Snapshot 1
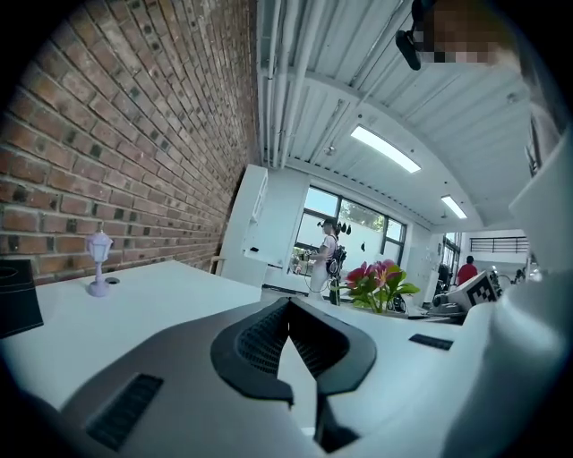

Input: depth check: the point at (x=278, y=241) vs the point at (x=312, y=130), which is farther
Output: I think the point at (x=278, y=241).
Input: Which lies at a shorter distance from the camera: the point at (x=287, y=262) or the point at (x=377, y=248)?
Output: Should be the point at (x=287, y=262).
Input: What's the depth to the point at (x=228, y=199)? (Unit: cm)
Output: 153 centimeters or so.
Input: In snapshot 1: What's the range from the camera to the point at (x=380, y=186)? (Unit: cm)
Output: Around 294 centimeters.
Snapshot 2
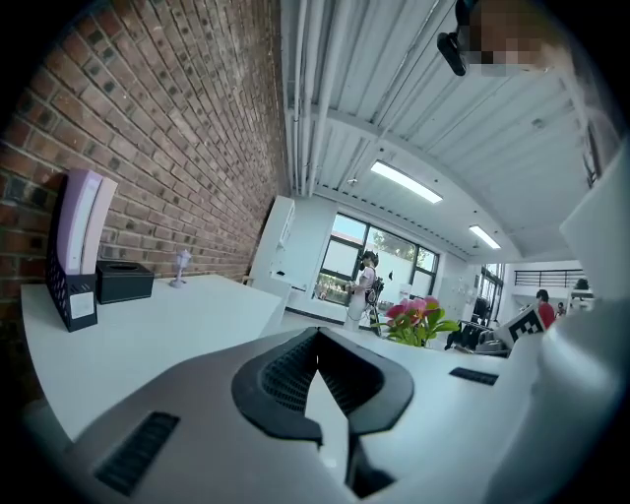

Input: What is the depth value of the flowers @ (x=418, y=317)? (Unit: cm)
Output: About 18 centimeters from the camera.
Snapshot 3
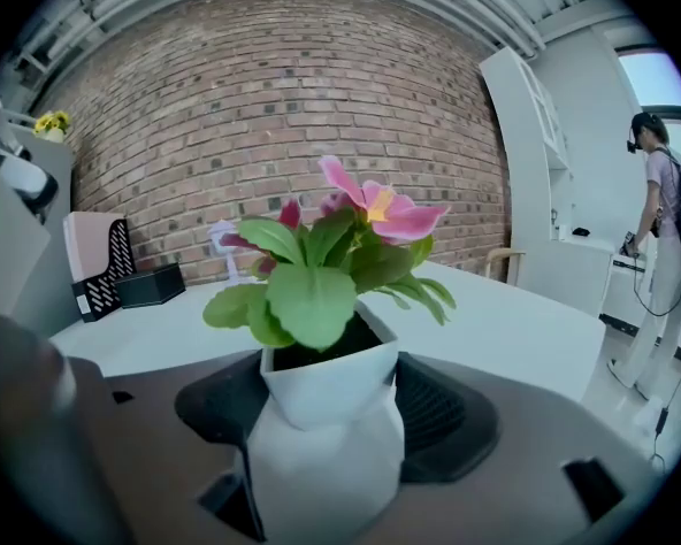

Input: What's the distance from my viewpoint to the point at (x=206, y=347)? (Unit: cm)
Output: The camera is 19 centimeters from the point at (x=206, y=347).
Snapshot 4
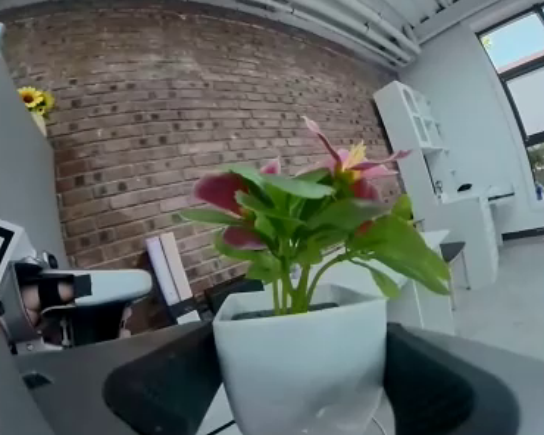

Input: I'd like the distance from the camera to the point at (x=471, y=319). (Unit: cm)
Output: Somewhere near 105 centimeters.
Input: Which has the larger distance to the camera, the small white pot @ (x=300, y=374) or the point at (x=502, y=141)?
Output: The point at (x=502, y=141), I'd say.
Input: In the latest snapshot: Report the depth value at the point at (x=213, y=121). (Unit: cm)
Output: Close to 107 centimeters.
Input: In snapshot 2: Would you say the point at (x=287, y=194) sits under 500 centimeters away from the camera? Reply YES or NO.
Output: YES
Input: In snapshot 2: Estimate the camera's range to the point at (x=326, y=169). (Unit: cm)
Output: 270 centimeters from the camera.
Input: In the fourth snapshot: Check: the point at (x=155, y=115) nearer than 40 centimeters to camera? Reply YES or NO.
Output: NO
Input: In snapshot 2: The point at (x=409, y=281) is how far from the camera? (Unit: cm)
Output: Close to 379 centimeters.
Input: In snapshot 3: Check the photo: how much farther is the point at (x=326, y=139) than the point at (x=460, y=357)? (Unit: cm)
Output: Looks like 37 centimeters.
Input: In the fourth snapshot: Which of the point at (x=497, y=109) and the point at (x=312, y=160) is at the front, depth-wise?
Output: The point at (x=312, y=160), I think.
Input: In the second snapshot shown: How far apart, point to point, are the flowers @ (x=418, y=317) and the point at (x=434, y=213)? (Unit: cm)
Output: Straight line: 382 centimeters.
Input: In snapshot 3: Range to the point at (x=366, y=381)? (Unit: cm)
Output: Somewhere near 7 centimeters.
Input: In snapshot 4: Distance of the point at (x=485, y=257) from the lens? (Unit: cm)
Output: Roughly 125 centimeters.
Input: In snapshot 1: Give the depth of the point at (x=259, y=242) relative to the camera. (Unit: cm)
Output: The point at (x=259, y=242) sits about 269 centimeters away.
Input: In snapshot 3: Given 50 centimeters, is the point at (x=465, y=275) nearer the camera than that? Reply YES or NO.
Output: YES
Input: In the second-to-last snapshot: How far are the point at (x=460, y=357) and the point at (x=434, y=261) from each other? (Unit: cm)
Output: 68 centimeters or so.
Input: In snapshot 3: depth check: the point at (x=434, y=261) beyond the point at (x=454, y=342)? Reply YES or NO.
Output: YES
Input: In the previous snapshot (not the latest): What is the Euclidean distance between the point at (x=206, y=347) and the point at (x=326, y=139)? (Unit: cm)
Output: 67 centimeters
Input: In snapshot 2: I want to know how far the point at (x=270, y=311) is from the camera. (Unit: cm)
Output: Approximately 78 centimeters.
